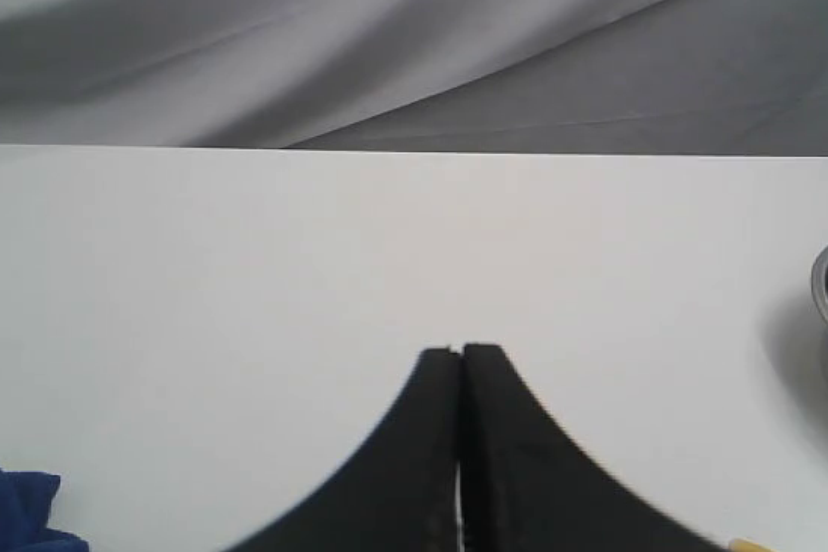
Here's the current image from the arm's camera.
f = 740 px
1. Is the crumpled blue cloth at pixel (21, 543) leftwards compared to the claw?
yes
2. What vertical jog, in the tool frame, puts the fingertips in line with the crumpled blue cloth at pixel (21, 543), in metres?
0.150 m down
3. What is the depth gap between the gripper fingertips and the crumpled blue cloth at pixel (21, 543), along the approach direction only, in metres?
0.136 m
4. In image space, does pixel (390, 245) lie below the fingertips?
no
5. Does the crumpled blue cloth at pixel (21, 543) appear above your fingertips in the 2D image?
no
